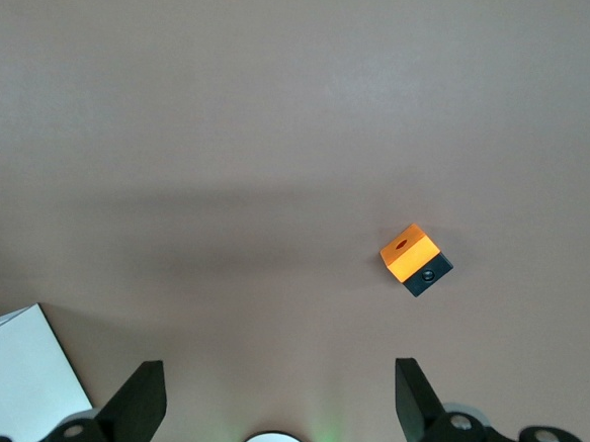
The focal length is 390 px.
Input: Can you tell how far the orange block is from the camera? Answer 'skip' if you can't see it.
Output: approximately 545 millimetres
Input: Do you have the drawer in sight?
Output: no
